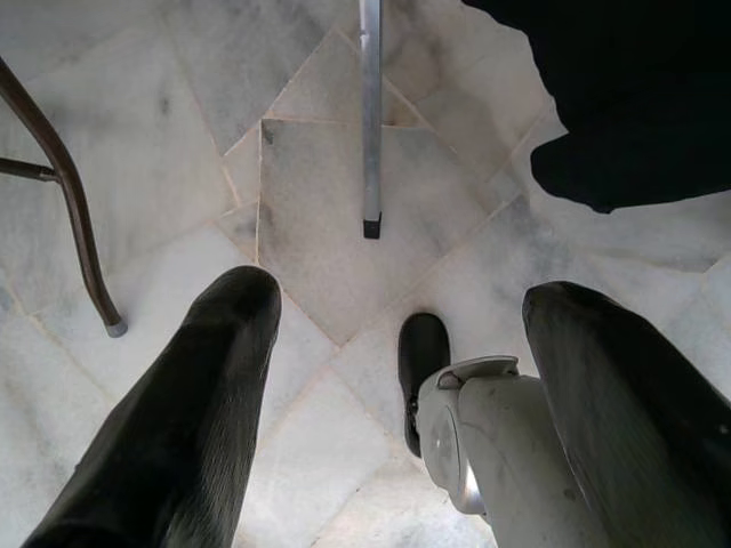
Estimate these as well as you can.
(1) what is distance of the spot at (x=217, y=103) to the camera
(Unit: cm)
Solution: It's 65.4 centimetres away.
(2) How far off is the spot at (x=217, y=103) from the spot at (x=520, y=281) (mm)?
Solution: I'd say 492 millimetres.
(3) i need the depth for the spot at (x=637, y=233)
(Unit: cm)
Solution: I'd estimate 63.1 centimetres.
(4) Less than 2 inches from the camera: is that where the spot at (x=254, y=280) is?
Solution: No.
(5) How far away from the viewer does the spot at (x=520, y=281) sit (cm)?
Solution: 63.5 centimetres or so.
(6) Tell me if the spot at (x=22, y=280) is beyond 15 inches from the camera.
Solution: Yes.
